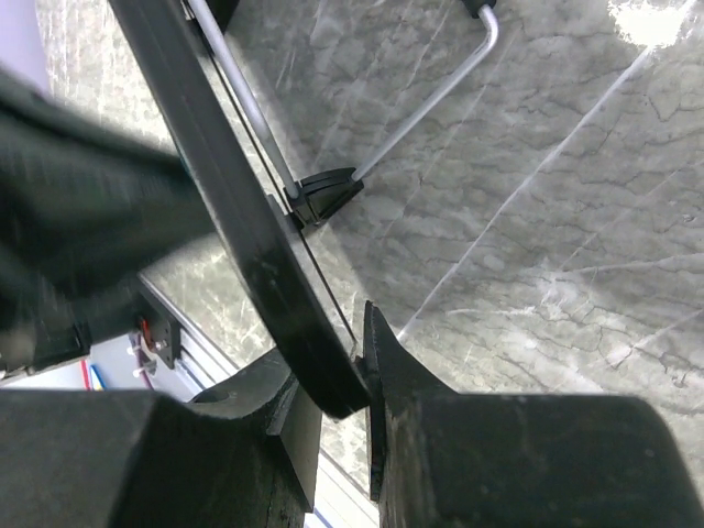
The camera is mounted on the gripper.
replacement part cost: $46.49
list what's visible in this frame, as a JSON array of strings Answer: ["black gripper fingers", "long black bar", "bent grey metal rods", "black plastic connector", "grey marble-patterned surface", "metal rail", "coloured wires"]
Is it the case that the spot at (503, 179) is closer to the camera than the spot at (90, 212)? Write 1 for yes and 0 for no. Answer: 0
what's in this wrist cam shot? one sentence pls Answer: A black gripper is at the end of a long black bar, with thin metal rods and a black plastic joint behind it, over a grey marble-look surface.
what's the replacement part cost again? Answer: $46.49
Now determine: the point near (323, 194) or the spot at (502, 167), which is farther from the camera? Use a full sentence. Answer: In this photo, of the point near (323, 194) and the spot at (502, 167), the more distant one is the point near (323, 194).
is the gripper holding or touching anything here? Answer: It seems to be holding the end of a long black bar between its fingers.
